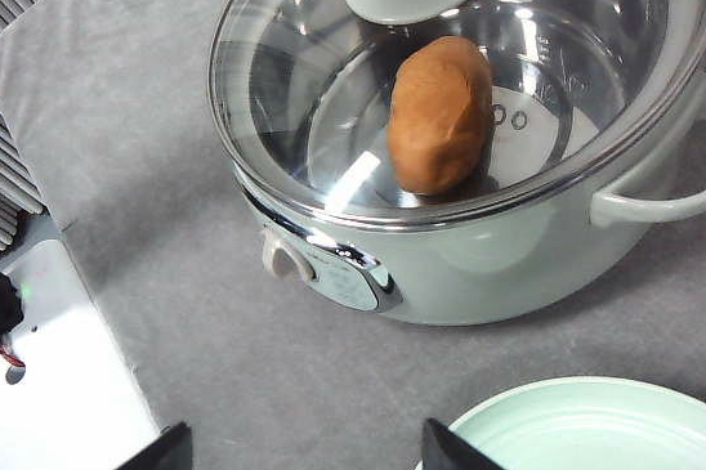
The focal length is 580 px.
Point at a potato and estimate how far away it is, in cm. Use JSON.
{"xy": [441, 97], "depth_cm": 30.6}
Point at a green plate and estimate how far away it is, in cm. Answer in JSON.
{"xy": [612, 447], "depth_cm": 30.3}
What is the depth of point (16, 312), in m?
0.493
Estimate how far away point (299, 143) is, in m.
0.385
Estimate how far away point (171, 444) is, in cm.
11.2
